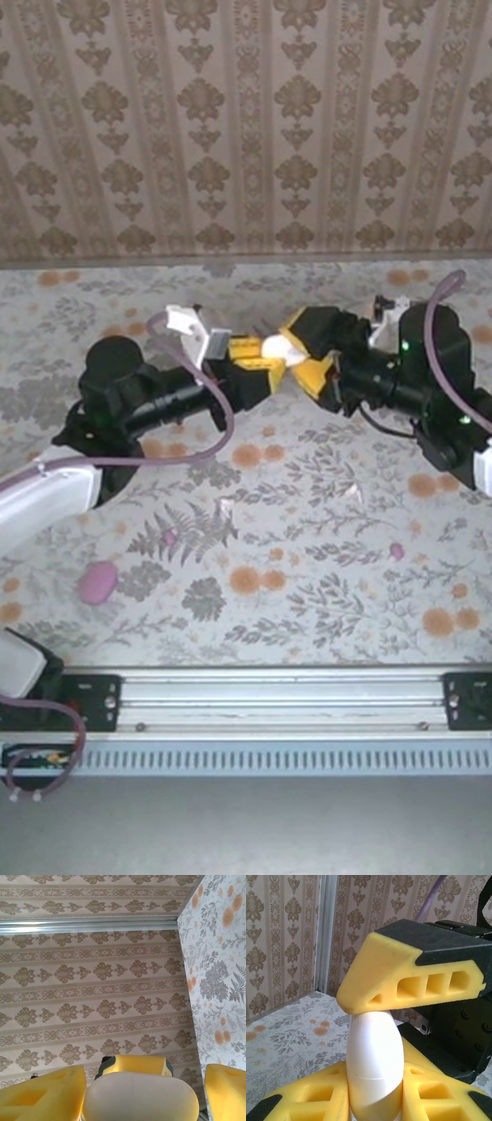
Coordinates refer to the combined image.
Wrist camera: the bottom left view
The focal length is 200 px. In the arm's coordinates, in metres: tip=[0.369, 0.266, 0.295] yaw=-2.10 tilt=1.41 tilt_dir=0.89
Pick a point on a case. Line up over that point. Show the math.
Case: at (141, 1098)
Going straight down, the gripper lands at: (145, 1074)
Error right in the picture ≈ 0.013 m
Error up in the picture ≈ -0.002 m
Picture right, in the arm's axes = (cos(yaw), sin(yaw)) = (cos(-2.10), sin(-2.10)) = (-0.505, -0.863)
Picture up, in the arm's axes = (-sin(yaw), cos(yaw)) = (0.863, -0.505)
Move = error right * picture right + error up * picture up = 0.013 * (-0.505, -0.863) + (-0.002) * (0.863, -0.505) = (-0.008, -0.010) m
Target = tip + move = (0.369, 0.266) + (-0.008, -0.010) = (0.361, 0.256) m
Distance to move = sqrt((-0.008)^2 + (-0.010)^2) = 0.013 m
Lined up to begin with (within 0.02 m)? 0.013 < 0.02, so yes
